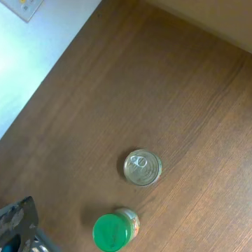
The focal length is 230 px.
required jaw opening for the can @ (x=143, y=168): 3 inches
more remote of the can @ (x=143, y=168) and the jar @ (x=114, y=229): the can
